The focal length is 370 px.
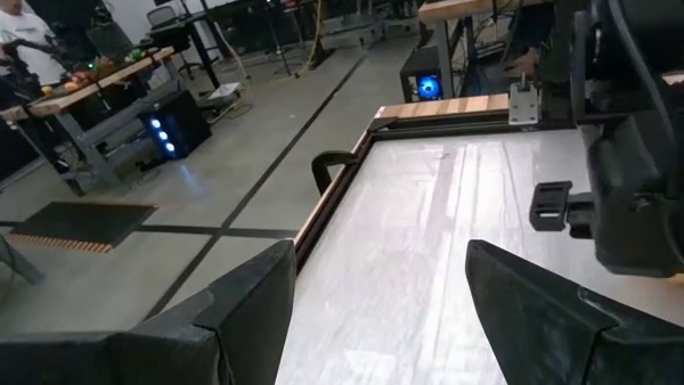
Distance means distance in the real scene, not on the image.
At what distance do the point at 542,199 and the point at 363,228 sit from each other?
0.294 m

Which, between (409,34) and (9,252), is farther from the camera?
(409,34)

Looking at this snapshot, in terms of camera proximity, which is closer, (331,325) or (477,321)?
(477,321)

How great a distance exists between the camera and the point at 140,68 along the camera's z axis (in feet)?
10.923

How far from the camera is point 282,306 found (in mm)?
91

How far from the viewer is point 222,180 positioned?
2876 mm

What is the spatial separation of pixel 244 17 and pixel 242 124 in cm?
225.3

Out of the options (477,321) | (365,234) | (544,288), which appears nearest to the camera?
(544,288)

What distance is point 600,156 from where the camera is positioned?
0.820 ft

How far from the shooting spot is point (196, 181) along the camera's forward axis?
300.4 cm

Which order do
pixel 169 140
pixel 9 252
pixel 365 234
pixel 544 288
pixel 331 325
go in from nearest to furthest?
pixel 544 288 < pixel 331 325 < pixel 365 234 < pixel 9 252 < pixel 169 140

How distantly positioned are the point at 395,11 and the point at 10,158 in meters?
4.843

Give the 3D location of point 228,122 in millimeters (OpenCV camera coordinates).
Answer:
(-1208, -746, 3942)

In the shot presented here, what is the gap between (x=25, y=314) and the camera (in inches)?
84.74

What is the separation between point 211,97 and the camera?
168.18 inches

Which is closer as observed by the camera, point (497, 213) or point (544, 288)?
point (544, 288)

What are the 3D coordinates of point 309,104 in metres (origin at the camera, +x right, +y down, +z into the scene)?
(-0.330, -0.894, 3.748)

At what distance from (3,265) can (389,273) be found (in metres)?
3.365

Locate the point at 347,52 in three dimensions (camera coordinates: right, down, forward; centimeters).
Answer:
(6.8, -187.6, 496.0)

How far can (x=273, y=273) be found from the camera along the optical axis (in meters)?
0.084

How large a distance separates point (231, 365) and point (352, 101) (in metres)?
3.540

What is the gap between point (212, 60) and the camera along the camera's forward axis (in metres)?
5.771

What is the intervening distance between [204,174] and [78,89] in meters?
1.157
